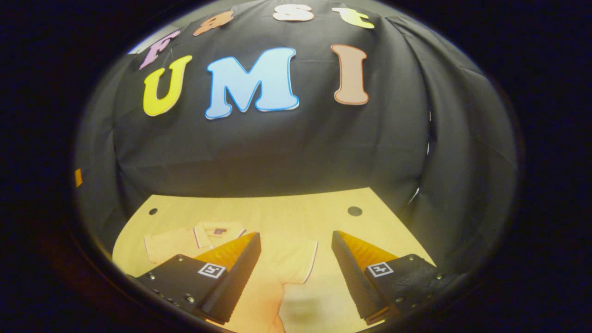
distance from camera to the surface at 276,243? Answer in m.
0.378 m
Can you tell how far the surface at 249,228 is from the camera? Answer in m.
0.436 m
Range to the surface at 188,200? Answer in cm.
57.4 cm
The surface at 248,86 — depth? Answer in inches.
18.0 in
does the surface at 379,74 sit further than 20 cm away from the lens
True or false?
true
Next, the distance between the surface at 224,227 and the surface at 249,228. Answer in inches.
3.5 in
